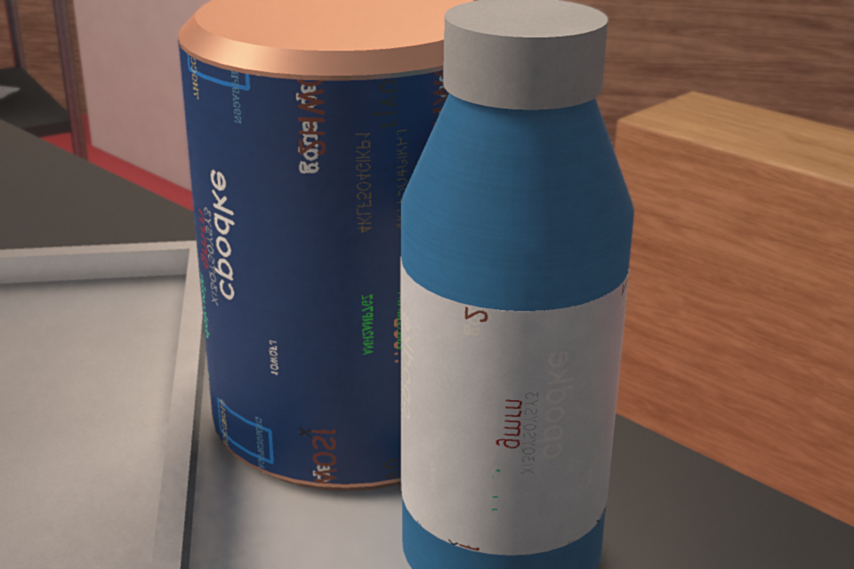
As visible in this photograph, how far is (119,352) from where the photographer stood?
337 mm

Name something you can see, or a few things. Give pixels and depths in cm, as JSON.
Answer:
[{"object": "can", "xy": [308, 222], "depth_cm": 24.7}]

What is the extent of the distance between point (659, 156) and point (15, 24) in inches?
36.33

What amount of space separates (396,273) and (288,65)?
0.052m

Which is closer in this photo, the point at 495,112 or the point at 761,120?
the point at 495,112

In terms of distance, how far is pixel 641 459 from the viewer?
0.297 m

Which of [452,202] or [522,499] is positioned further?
[522,499]

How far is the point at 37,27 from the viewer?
3.130 m

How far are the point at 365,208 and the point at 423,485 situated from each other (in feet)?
0.197

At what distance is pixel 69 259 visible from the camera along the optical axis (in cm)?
37.6

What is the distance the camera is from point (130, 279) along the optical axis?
1.245ft

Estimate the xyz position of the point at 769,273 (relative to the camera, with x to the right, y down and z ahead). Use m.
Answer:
(0.460, -0.015, 1.553)

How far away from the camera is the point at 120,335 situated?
34.6 centimetres

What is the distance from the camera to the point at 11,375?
12.80 inches

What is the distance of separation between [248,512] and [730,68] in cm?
264.0

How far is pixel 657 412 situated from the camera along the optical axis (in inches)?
69.83

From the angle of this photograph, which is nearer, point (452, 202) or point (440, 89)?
point (452, 202)

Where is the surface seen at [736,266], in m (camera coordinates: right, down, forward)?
(0.425, -0.025, 1.587)
